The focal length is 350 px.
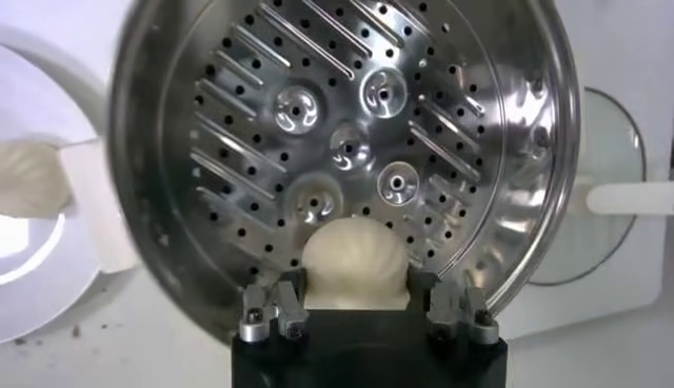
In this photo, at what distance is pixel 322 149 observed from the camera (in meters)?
0.275

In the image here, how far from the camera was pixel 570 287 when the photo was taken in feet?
1.768

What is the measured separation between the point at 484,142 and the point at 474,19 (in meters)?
0.098

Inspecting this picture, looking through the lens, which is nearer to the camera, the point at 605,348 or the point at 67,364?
the point at 67,364

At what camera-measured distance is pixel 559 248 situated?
0.517 metres

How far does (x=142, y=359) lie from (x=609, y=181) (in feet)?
2.270

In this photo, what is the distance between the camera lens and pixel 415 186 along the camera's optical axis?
0.961 ft

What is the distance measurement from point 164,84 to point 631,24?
608 mm

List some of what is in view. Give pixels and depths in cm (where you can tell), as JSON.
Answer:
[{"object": "tabletop", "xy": [85, 338], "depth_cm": 40.0}, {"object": "steamer", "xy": [348, 148], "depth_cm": 27.8}, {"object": "perforated tray", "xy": [337, 127], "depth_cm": 27.3}, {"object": "white plate", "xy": [26, 253], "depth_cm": 36.7}, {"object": "glass lid", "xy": [609, 142]}]

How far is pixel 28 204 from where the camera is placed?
1.093 ft

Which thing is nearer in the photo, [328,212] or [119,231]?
[119,231]

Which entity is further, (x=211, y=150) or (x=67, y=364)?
(x=67, y=364)

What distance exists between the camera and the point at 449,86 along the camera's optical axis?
285mm

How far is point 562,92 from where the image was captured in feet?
0.773

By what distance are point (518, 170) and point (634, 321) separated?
20.04 inches

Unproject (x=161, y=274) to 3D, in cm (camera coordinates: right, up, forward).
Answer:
(-10.5, -4.6, 20.1)

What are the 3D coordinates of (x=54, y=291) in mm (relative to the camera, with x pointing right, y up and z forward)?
(-308, -103, 368)

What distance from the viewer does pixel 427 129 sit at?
0.935 ft
